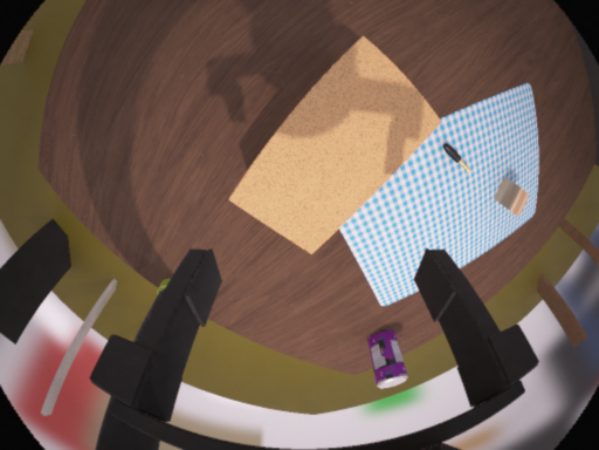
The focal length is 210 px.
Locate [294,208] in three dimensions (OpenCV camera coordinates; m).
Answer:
(-0.004, -0.013, 0.167)

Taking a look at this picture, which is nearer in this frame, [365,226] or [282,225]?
[282,225]

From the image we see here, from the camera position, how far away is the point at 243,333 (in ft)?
1.32

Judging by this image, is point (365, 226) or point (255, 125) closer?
point (255, 125)

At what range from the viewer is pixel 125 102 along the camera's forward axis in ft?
0.56

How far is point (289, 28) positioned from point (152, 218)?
297 millimetres

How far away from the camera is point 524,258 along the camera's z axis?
1.019 feet

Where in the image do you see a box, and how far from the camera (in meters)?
[336, 148], 0.142 meters

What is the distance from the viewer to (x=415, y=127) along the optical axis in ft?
0.43

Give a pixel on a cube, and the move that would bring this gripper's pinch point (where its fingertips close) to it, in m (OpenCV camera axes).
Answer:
(511, 197), offset (0.303, -0.062, 0.096)

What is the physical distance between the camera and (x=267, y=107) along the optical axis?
0.623 feet

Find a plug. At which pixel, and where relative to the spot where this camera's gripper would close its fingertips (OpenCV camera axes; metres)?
(455, 156), offset (0.177, -0.104, 0.096)

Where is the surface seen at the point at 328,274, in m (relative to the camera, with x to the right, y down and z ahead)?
(0.043, 0.074, 0.306)

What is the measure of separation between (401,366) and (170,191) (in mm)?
495

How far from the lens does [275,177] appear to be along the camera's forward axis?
15.4 centimetres

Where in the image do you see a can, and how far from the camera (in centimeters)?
(386, 359), 33.5 centimeters

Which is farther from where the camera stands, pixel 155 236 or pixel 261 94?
pixel 155 236

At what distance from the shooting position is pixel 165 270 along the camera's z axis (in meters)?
0.31

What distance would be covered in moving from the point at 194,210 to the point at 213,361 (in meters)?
2.42

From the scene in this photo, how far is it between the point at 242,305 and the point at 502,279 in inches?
24.03

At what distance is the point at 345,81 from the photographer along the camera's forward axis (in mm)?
117
